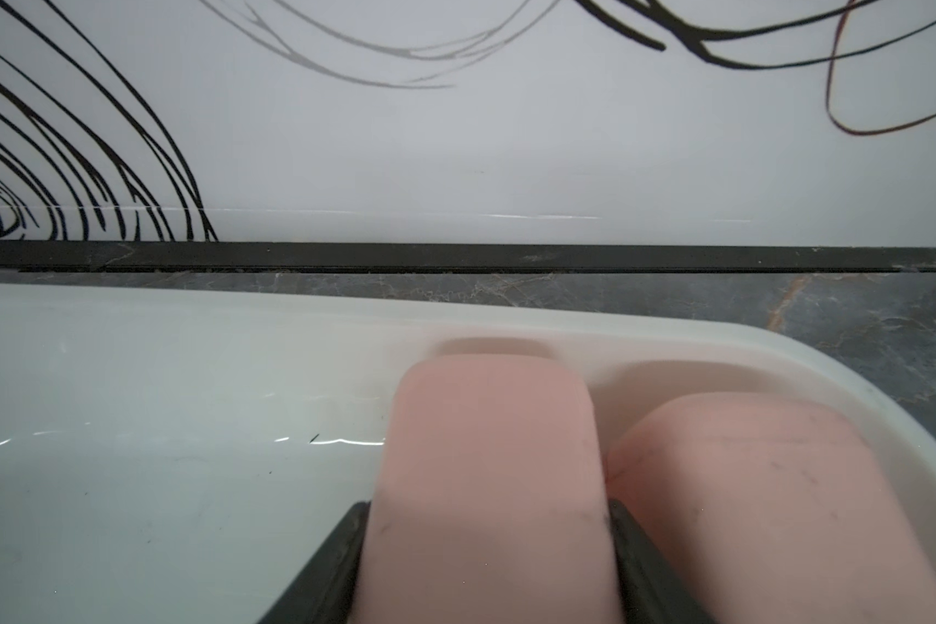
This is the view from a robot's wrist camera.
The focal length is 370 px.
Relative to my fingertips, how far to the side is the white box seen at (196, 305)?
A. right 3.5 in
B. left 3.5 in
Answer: B
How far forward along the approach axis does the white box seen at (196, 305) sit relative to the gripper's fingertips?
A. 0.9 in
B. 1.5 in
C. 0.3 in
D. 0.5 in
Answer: B
